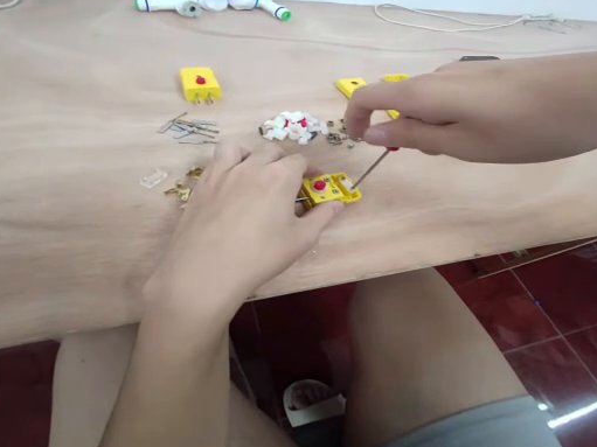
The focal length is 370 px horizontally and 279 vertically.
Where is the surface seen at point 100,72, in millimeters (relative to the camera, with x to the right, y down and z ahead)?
(-213, -214, 364)

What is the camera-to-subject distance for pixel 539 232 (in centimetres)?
33.2

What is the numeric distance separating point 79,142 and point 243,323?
41.33 inches

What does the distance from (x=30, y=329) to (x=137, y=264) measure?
6.7 cm

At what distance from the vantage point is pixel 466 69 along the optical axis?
156mm

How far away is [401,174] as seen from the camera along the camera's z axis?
13.75 inches

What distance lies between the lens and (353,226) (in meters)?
0.305

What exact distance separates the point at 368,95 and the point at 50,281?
24.7cm

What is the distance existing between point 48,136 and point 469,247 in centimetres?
37.6

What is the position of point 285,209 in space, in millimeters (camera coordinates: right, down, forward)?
(-7, -12, 225)

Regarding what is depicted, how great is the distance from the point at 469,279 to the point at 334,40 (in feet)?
2.998

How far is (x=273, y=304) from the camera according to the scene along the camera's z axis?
1.185m

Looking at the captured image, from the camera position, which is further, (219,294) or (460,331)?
(460,331)

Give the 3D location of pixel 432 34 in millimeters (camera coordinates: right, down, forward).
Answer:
(218, -400, 521)

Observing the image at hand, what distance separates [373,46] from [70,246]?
48.9 cm

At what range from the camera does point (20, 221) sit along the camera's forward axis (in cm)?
26.6

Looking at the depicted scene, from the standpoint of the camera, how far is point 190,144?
0.320 meters

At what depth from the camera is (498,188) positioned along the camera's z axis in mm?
357

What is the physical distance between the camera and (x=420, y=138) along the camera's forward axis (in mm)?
190
